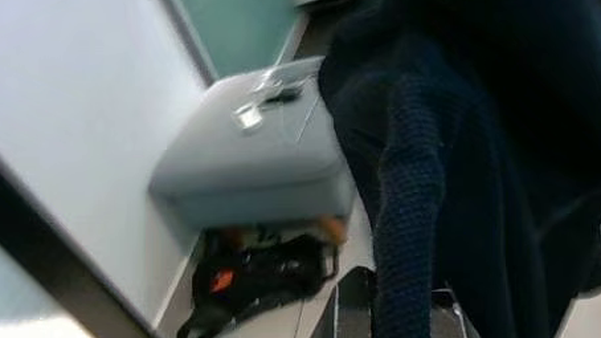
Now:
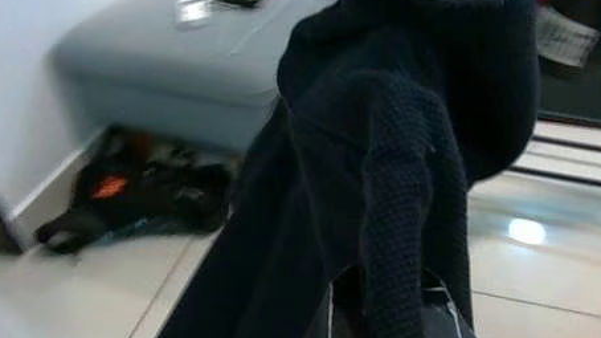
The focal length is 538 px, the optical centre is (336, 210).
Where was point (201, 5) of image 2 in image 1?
[253, 111]
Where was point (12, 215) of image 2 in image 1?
[154, 324]
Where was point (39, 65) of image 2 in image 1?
[141, 197]
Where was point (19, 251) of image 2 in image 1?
out of view
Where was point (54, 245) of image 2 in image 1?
out of view
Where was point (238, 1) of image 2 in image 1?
[281, 98]
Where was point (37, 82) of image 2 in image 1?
[144, 212]
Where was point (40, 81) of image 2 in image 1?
[146, 211]
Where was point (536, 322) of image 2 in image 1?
out of view
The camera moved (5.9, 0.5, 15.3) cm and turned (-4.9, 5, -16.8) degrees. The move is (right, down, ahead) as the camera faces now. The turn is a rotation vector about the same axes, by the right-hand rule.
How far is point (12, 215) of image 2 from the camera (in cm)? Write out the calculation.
Match in image 1: (154, 324)
Lens distortion: small
Corrected for the turn = (154, 324) rotated by (4.9, -5, 16.8) degrees = (83, 215)
Disparity in x = 83 - 12 = 71 px
Pixels from centre = 83 - 336 = -253 px
Depth = (focal length × move right - pixels from centre × move ahead) / disparity = (538 × 5.9 - (-253) × 15.3) / 71 = (3174.2 - (-3870.9)) / 71 = 7045.1 / 71 = 99.2 cm
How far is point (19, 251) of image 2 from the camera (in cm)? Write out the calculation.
Match in image 1: out of view, so can't triangulate
Depth by eye ≈ 102.9 cm
